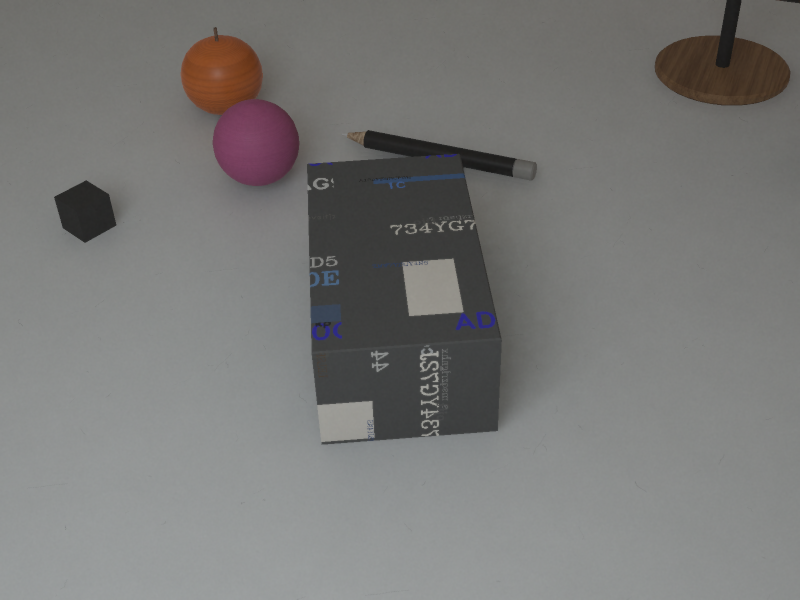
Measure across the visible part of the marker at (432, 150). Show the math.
True size: about 14.4 cm
Opposite edges: (342, 133), (535, 171)
Size in the image = sqrt((535 - 342)^2 + (171 - 133)^2) = 197 px
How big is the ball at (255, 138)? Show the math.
True size: about 5.6 cm
Opposite edges: (255, 99), (255, 185)
Size in the image = 185 - 99 = 86 px
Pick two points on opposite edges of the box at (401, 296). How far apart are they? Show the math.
True size: about 9.1 cm
Opposite edges: (310, 304), (490, 290)
Size in the image = sqrt((490 - 310)^2 + (304 - 290)^2) = 181 px
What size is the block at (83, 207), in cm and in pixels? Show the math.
True size: about 3.4 cm
Opposite edges: (74, 187), (97, 235)
Size in the image = sqrt((97 - 74)^2 + (235 - 187)^2) = 53 px
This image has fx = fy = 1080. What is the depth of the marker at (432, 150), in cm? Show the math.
Depth = focal length * true size / size in the image = 1080 * 14.4 / 197 = 78.9 cm
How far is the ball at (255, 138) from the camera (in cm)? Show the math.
Depth = focal length * true size / size in the image = 1080 * 5.6 / 86 = 70.3 cm
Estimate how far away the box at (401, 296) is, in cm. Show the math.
Depth = focal length * true size / size in the image = 1080 * 9.1 / 181 = 54.3 cm
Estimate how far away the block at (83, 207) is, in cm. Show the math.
Depth = focal length * true size / size in the image = 1080 * 3.4 / 53 = 69.3 cm
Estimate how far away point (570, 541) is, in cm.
50.8
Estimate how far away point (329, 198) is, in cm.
61.4
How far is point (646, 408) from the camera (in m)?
0.572
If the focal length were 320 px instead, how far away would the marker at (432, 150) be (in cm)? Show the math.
Depth = focal length * true size / size in the image = 320 * 14.4 / 197 = 23.4 cm
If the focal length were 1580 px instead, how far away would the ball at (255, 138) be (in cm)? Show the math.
Depth = focal length * true size / size in the image = 1580 * 5.6 / 86 = 102.9 cm
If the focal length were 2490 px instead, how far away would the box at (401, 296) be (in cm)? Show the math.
Depth = focal length * true size / size in the image = 2490 * 9.1 / 181 = 125.2 cm
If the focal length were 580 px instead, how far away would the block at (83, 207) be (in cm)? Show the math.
Depth = focal length * true size / size in the image = 580 * 3.4 / 53 = 37.2 cm
